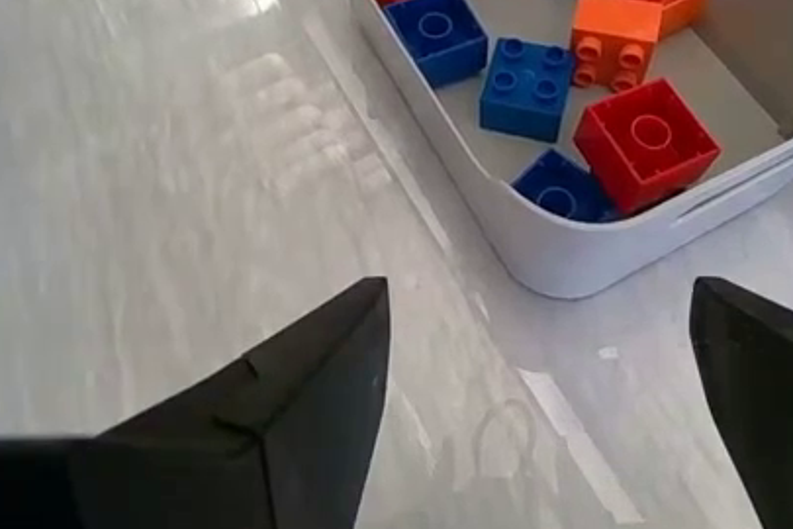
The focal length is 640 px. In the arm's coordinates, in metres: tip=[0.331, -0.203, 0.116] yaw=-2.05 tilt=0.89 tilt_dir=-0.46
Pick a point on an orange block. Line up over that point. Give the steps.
Orange block: pixel (615, 32)
Going straight down, the gripper lands at: (515, 438)
Offset right in the image ~ 0.040 m
Offset up in the image ~ 0.136 m
Image right, in the arm's axes = (cos(yaw), sin(yaw)) = (cos(-2.05), sin(-2.05)) = (-0.461, -0.887)
Image up, in the arm's axes = (-sin(yaw), cos(yaw)) = (0.887, -0.461)
Move = offset right * image right + offset up * image up = 0.040 * (-0.461, -0.887) + 0.136 * (0.887, -0.461) = (0.102, -0.098) m
Target = tip + move = (0.331, -0.203) + (0.102, -0.098) = (0.433, -0.301) m
Distance to move = sqrt(0.102**2 + (-0.098)**2) = 0.141 m
Lined up before moving (within 0.02 m)? 0.141 >= 0.02, so no
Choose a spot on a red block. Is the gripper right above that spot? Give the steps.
Red block: pixel (645, 144)
Going straight down, the gripper lands at: (515, 438)
Offset right in the image ~ 0.043 m
Offset up in the image ~ 0.083 m
Image right, in the arm's axes = (cos(yaw), sin(yaw)) = (cos(-2.05), sin(-2.05)) = (-0.461, -0.887)
Image up, in the arm's axes = (-sin(yaw), cos(yaw)) = (0.887, -0.461)
Move = offset right * image right + offset up * image up = 0.043 * (-0.461, -0.887) + 0.083 * (0.887, -0.461) = (0.054, -0.076) m
Target = tip + move = (0.331, -0.203) + (0.054, -0.076) = (0.385, -0.279) m
Distance to move = sqrt(0.054**2 + (-0.076)**2) = 0.093 m
Lined up (within 0.02 m)? 0.093 >= 0.02, so no
